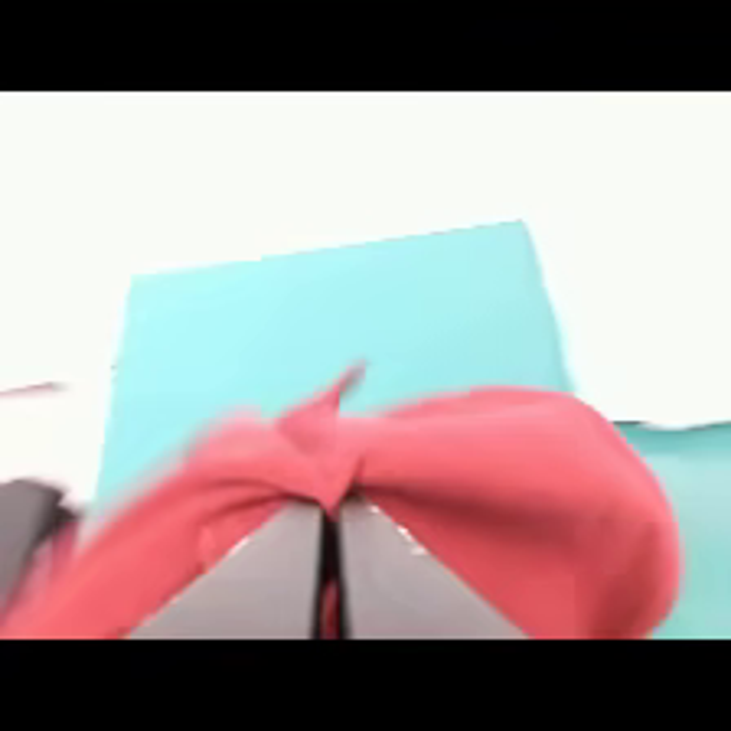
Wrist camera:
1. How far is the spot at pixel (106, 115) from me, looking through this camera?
Estimated at 1.037 metres.
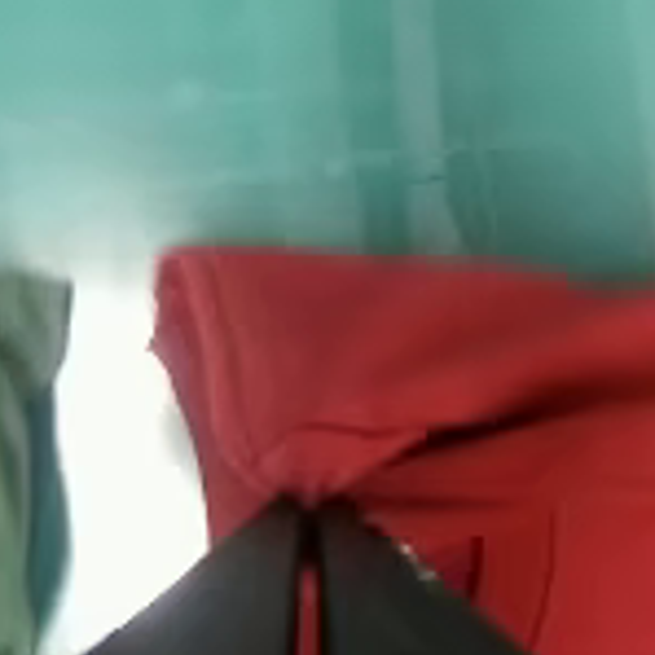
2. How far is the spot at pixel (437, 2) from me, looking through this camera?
Estimated at 0.333 metres.
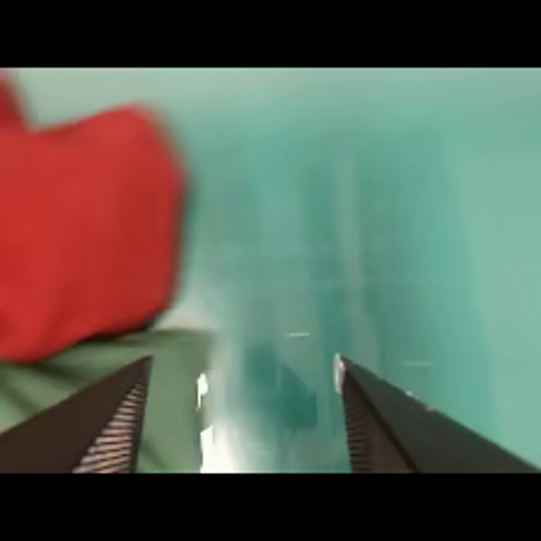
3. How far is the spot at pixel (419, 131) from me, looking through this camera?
Estimated at 0.429 metres.
